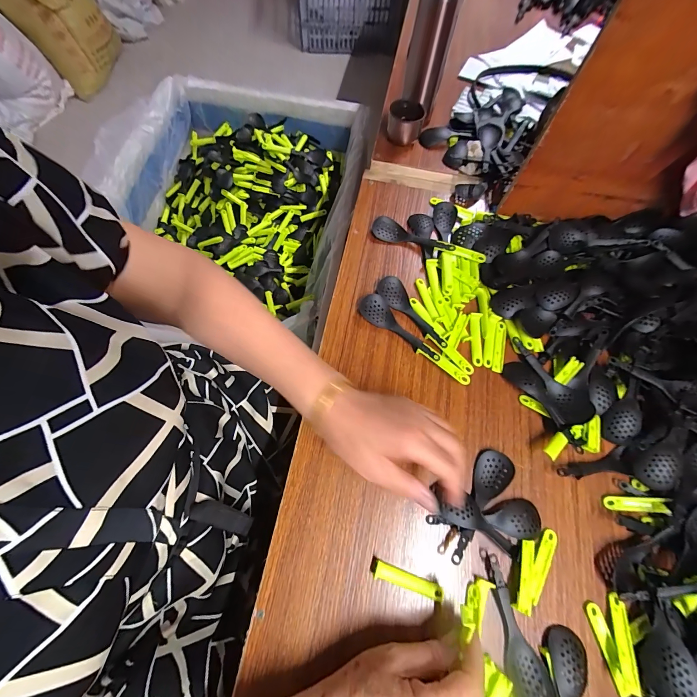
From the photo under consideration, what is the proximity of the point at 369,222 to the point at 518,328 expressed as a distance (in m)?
0.280

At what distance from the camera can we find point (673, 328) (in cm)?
41.8

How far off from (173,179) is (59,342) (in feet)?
3.501

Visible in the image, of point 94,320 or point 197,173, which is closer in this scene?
point 94,320

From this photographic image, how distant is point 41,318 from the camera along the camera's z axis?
0.560 feet

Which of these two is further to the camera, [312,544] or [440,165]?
[440,165]

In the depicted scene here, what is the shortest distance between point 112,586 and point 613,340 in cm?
58.6

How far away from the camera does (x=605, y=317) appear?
457mm

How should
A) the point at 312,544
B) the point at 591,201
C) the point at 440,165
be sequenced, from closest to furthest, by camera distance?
the point at 312,544, the point at 591,201, the point at 440,165

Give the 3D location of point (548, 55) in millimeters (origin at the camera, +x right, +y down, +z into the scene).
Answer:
(486, -714, 767)

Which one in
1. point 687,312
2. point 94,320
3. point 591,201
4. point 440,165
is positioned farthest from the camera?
point 440,165

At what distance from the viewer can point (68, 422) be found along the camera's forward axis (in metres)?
0.182

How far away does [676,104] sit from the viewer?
36.1 cm

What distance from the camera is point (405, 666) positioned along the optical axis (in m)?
0.271

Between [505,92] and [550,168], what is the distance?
31.7 centimetres

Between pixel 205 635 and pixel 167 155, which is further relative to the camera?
pixel 167 155

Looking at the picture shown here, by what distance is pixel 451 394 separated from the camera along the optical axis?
0.411 m

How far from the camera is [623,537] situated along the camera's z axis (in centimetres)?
36.1

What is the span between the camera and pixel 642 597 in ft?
1.059

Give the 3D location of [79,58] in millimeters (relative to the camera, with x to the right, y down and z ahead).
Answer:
(-1345, -1451, 1572)

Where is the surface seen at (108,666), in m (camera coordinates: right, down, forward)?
(-0.264, 0.349, 0.346)

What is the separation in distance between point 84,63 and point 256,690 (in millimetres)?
2519

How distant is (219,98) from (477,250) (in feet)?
3.296
